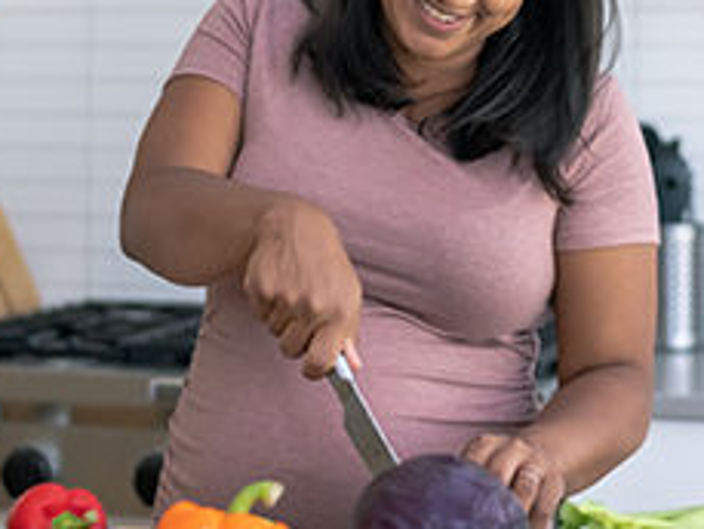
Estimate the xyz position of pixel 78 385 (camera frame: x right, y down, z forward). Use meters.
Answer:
(-0.37, 0.16, 2.94)

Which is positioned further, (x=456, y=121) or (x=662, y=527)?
(x=456, y=121)

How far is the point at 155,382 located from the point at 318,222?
1.34 m

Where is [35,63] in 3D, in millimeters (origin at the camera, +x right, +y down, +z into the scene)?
(-528, -336, 3639)

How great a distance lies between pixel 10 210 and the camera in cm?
365

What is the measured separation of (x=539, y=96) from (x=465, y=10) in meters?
0.18

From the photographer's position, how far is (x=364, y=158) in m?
1.94

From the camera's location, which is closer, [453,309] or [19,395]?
[453,309]

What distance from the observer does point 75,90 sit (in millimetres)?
3627

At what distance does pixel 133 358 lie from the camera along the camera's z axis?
3.01m

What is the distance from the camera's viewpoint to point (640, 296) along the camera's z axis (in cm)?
194

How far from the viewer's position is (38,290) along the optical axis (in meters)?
3.64

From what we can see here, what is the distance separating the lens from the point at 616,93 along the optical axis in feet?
6.58

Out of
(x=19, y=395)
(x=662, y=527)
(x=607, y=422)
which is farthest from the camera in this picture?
(x=19, y=395)

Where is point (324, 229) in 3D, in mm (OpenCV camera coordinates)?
(-20, -26, 1602)

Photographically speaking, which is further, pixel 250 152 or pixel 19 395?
pixel 19 395

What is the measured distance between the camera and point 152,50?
3.59 m

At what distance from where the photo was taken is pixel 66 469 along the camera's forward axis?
2.94 metres

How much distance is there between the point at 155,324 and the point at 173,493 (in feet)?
4.13

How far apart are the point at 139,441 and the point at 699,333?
0.89m

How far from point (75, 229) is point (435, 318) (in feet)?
5.76

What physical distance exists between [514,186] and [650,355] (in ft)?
0.63

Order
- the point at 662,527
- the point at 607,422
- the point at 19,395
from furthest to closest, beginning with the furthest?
the point at 19,395 → the point at 607,422 → the point at 662,527
